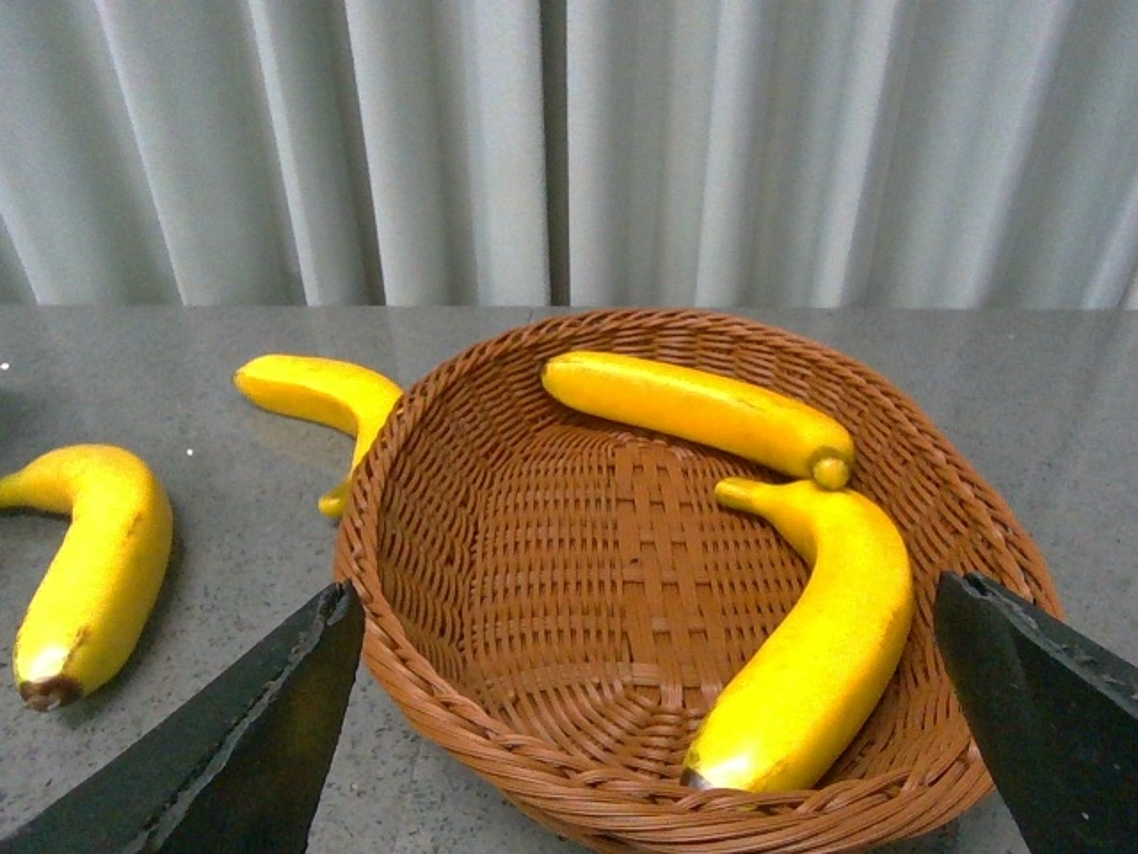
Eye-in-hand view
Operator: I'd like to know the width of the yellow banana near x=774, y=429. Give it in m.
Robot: ~0.039 m.
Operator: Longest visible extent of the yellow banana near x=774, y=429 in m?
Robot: ~0.176 m.
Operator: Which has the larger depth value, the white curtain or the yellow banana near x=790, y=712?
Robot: The white curtain.
